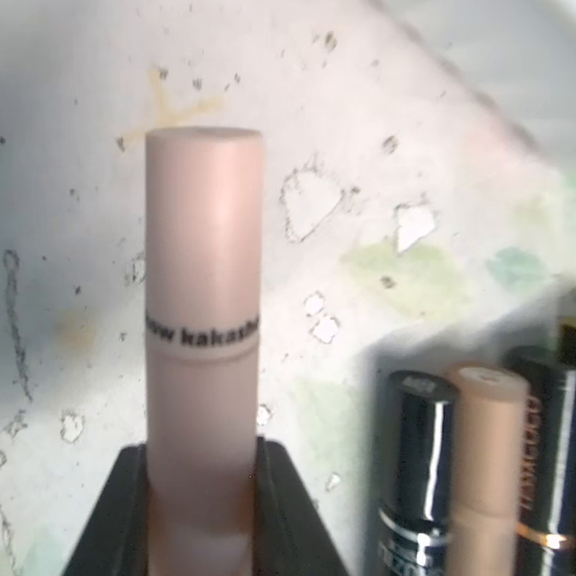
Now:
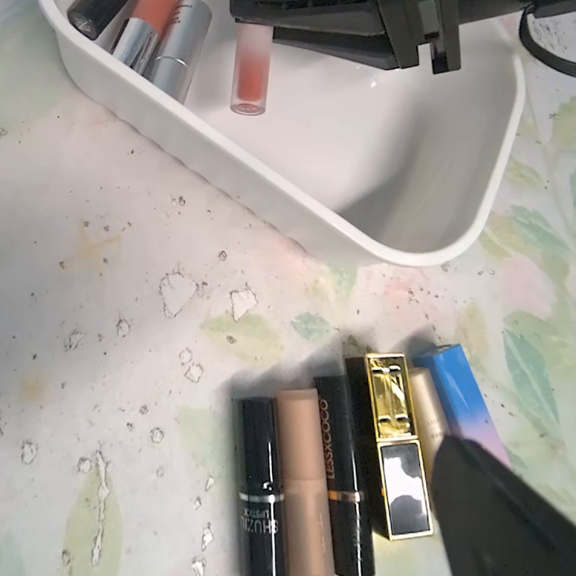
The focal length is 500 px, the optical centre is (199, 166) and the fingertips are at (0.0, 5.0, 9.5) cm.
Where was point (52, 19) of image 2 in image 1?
out of view
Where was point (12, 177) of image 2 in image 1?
out of view
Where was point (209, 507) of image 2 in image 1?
[330, 512]
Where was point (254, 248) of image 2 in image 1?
[444, 135]
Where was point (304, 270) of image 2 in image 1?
[521, 177]
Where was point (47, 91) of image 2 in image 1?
out of view
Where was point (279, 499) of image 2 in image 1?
[444, 541]
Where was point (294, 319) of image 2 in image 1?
[492, 256]
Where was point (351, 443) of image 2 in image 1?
[565, 464]
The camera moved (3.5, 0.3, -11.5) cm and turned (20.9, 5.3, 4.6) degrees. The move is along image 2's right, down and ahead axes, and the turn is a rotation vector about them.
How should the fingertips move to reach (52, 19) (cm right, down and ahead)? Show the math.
In image 1: out of view, so can't triangulate
Depth by eye ~ 22.2 cm
Right of the camera ~ -6.5 cm
Down from the camera ~ -6.1 cm
Offset = (right, down, depth) - fingertips = (-6.5, -6.1, 22.2) - (0.0, 5.0, 9.5) = (-6.5, -11.1, 12.7) cm
Between the fingers? no
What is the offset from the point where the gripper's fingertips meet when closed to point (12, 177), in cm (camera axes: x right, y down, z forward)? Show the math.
In image 1: out of view, so can't triangulate
Depth by eye ~ 26.0 cm
Right of the camera = (x - centre x) * depth / focal length = (12 - 199) * 26.0 / 500 = -9.7 cm
Down from the camera = (y - centre y) * depth / focal length = (177 - 166) * 26.0 / 500 = 0.6 cm
Offset = (right, down, depth) - fingertips = (-9.7, 0.6, 26.0) - (0.0, 5.0, 9.5) = (-9.7, -4.4, 16.5) cm
Between the fingers? no
